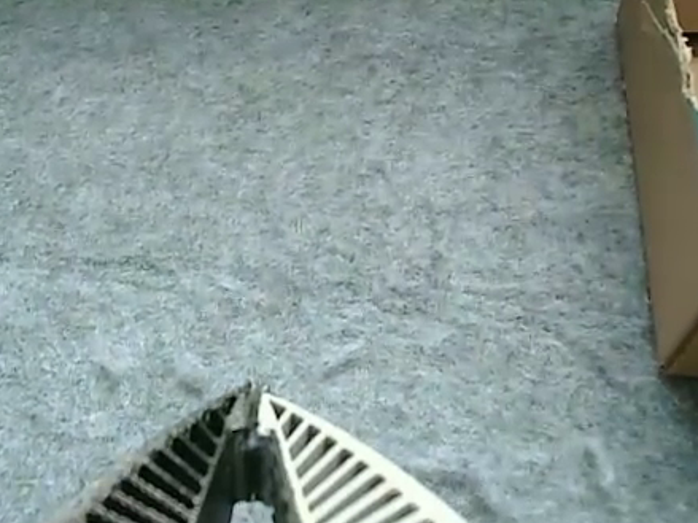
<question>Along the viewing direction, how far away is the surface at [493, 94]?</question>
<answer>It's about 26.4 centimetres away.</answer>
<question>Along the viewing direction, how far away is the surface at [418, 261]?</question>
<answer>22.5 centimetres from the camera.</answer>
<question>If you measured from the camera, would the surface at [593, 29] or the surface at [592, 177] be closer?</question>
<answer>Going with the surface at [592, 177].</answer>
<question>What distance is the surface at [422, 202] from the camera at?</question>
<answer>About 23.8 centimetres.</answer>
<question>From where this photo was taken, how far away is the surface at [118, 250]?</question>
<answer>The camera is 23.7 centimetres from the surface at [118, 250].</answer>
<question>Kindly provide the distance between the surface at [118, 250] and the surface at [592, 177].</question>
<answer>Looks like 15.7 centimetres.</answer>
